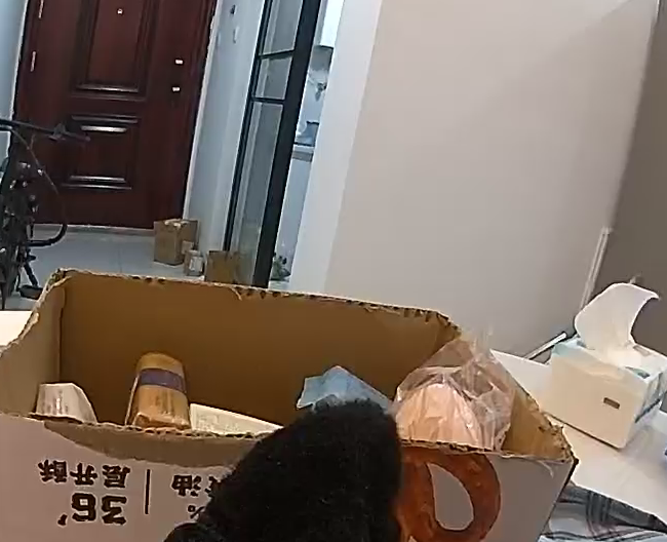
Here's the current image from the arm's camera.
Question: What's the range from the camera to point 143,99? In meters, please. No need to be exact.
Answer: 3.9 metres.

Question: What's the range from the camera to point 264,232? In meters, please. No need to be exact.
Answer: 2.8 metres.

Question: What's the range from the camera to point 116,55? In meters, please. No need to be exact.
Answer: 3.8 metres.

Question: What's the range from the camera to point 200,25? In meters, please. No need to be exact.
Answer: 3.9 metres.

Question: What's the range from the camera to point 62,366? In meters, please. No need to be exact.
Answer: 0.3 metres.

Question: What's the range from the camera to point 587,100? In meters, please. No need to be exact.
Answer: 1.8 metres.

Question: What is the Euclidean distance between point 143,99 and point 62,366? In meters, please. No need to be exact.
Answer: The distance is about 3.9 metres.

